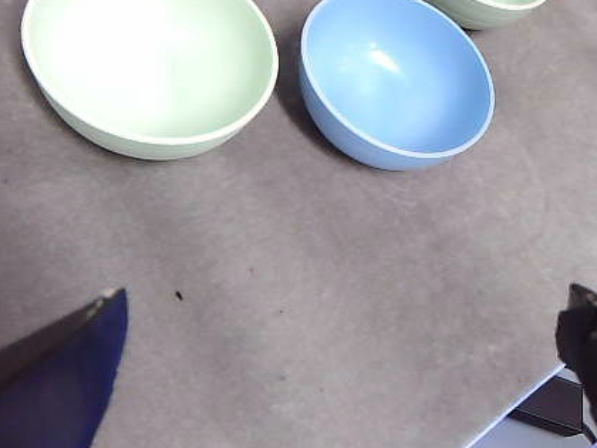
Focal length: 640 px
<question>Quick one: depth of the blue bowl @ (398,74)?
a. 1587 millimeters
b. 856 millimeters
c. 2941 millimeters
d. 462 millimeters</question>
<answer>d.</answer>
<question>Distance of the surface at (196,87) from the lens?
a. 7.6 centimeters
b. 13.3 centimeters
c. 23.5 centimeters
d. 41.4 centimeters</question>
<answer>d.</answer>
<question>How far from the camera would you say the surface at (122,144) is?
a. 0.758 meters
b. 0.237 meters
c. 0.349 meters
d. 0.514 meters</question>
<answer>c.</answer>
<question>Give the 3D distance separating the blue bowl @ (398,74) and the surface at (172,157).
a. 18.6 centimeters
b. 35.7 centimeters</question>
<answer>a.</answer>
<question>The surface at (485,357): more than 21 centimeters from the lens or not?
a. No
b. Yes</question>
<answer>b.</answer>
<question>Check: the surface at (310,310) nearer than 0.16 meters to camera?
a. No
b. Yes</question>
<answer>a.</answer>
